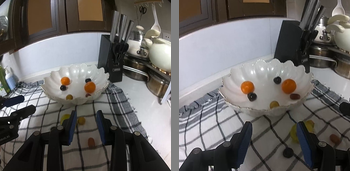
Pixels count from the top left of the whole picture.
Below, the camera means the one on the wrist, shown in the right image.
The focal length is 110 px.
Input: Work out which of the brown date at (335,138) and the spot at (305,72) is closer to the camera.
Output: the brown date at (335,138)
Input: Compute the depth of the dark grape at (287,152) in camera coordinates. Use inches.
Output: 7.0 inches
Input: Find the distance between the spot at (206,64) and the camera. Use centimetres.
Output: 36.9 centimetres
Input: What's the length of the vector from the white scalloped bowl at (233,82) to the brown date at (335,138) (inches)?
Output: 13.8 inches
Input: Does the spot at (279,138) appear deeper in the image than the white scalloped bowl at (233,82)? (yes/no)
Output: no
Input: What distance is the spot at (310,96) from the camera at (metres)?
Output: 0.324 metres
